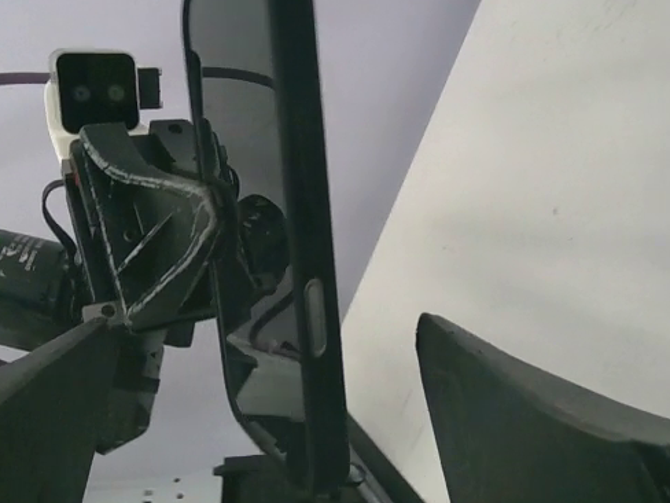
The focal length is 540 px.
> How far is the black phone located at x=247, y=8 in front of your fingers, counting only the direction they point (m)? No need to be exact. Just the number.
0.05
